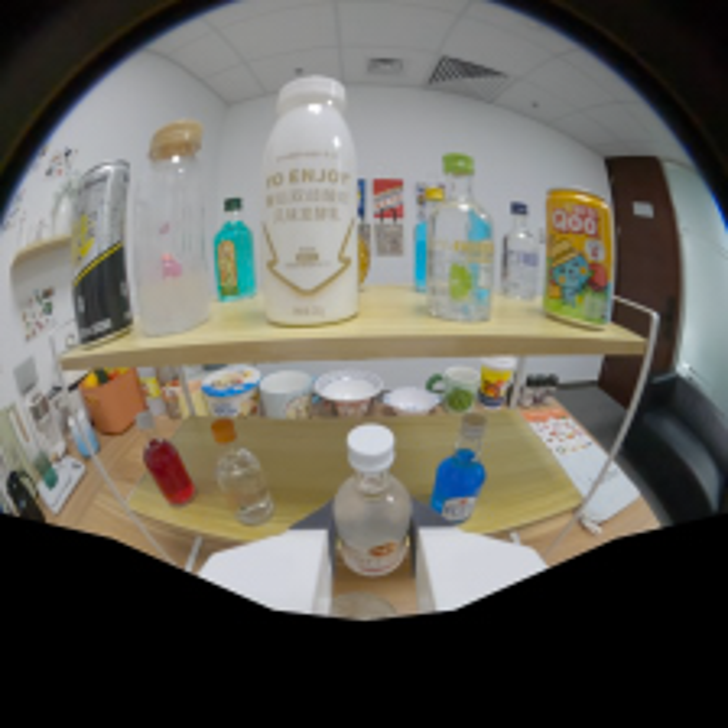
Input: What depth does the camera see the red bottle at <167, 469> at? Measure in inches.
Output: Roughly 7.5 inches.
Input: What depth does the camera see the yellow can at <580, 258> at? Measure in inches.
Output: Roughly 5.0 inches.
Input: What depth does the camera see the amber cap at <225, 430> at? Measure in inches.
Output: Roughly 7.1 inches.
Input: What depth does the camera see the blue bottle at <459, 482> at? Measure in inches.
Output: Roughly 7.4 inches.
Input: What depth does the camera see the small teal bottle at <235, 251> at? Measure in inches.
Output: Roughly 8.7 inches.
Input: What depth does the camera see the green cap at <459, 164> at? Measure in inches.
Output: Roughly 4.7 inches.
